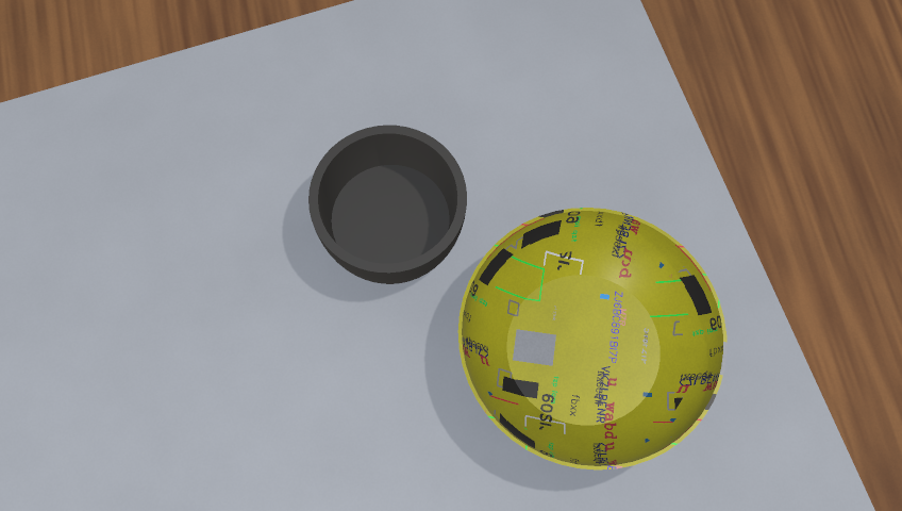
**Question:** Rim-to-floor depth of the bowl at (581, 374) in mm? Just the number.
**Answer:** 23

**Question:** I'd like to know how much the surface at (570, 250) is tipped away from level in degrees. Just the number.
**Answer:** 46

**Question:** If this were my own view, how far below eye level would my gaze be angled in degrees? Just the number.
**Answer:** 72

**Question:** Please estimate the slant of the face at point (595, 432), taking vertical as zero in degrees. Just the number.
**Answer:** 49

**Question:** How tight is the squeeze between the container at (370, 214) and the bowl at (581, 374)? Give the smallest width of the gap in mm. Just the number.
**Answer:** 13

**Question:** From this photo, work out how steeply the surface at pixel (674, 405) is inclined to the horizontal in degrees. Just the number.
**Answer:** 48

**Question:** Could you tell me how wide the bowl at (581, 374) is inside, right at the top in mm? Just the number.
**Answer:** 92

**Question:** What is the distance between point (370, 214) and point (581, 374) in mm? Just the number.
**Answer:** 100

